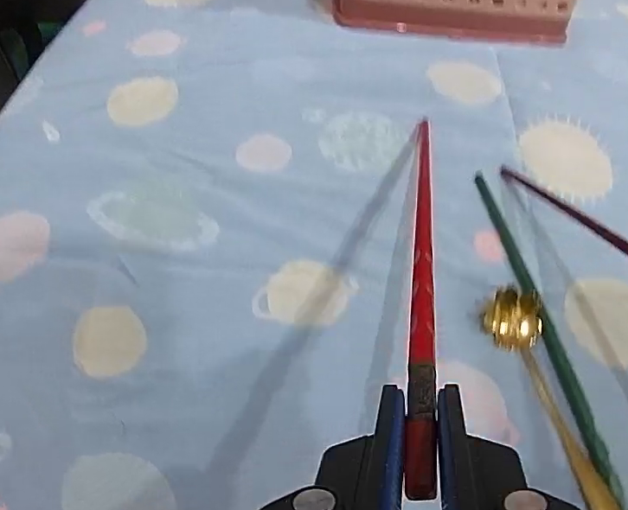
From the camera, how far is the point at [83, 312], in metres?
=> 0.22 metres
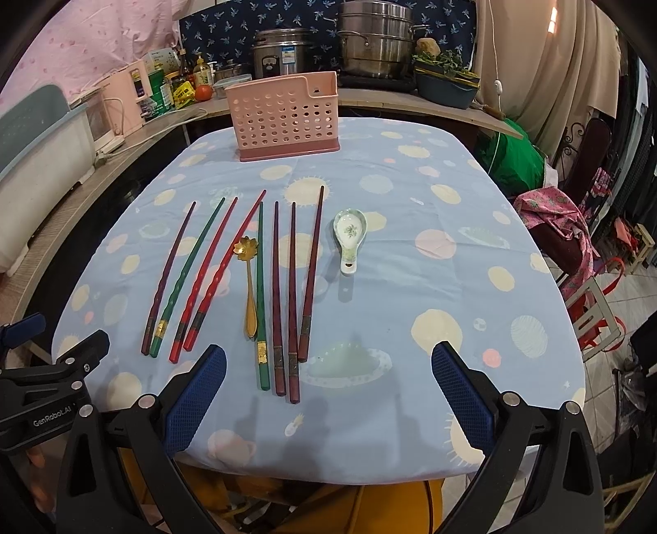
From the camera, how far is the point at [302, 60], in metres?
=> 0.73 metres
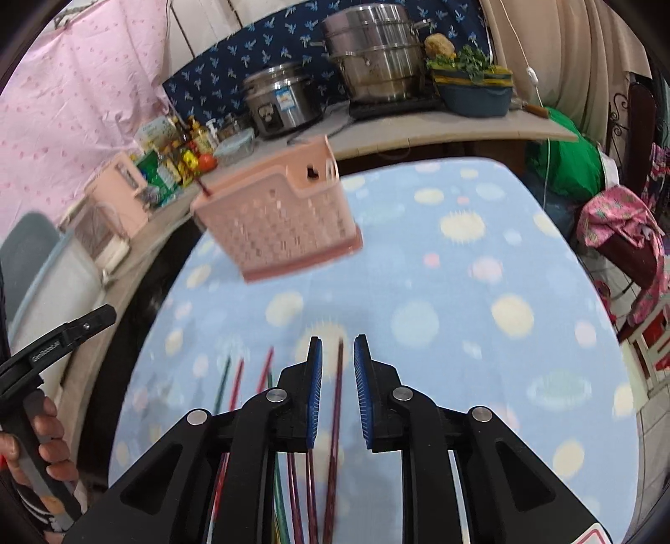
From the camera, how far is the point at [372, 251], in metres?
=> 0.34 metres
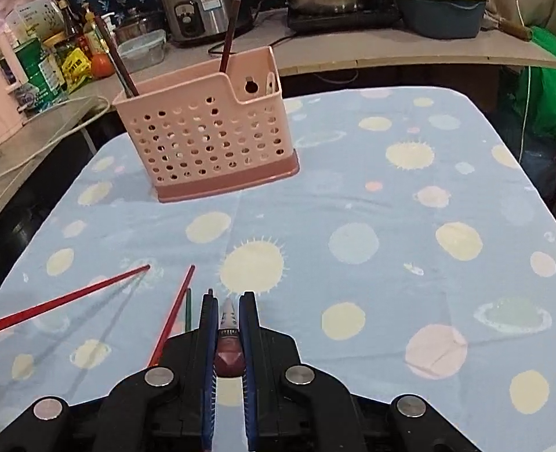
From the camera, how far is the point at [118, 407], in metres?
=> 0.06 metres
